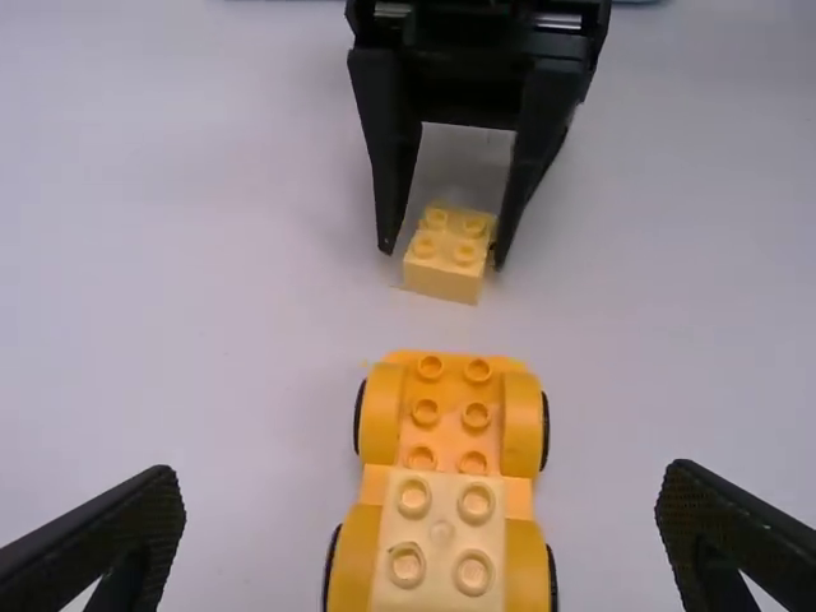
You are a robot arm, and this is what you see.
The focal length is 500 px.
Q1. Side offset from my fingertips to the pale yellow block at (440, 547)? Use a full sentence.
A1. The arm's lateral step to align the jaws with the pale yellow block at (440, 547) is 0.5 centimetres right.

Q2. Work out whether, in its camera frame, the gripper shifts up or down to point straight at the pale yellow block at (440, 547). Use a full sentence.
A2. In the wrist camera frame, the gripper points at the pale yellow block at (440, 547) by going down.

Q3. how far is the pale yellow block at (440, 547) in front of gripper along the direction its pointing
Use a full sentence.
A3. The fingertips would draw level with the pale yellow block at (440, 547) after a forward move of 1.4 centimetres.

